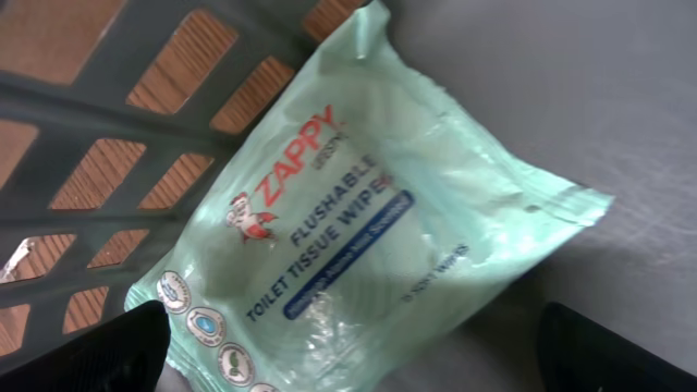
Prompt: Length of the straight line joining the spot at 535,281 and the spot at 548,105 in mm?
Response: 50 millimetres

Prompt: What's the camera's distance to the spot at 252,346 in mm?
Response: 102 millimetres

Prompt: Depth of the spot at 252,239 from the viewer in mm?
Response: 101 millimetres

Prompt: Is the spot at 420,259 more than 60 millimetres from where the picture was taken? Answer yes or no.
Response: yes

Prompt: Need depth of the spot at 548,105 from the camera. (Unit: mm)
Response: 98 millimetres

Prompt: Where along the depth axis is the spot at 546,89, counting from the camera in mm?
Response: 98 millimetres

